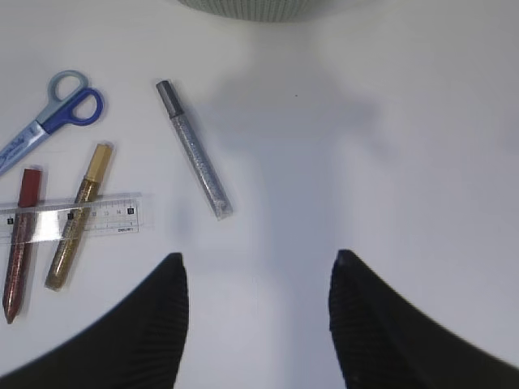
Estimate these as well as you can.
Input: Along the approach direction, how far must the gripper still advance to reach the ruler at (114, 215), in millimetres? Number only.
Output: 199
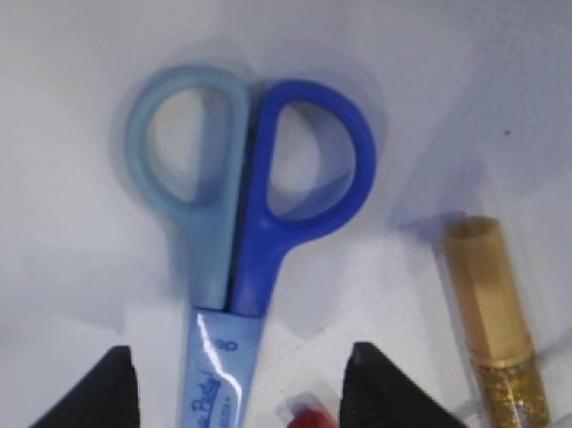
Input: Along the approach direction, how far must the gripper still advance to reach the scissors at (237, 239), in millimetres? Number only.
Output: 18
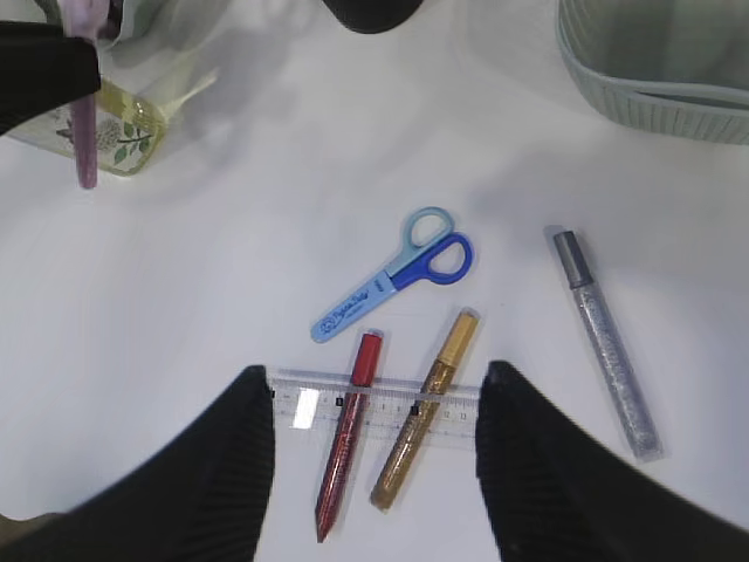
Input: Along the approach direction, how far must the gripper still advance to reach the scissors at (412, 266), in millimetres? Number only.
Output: 235
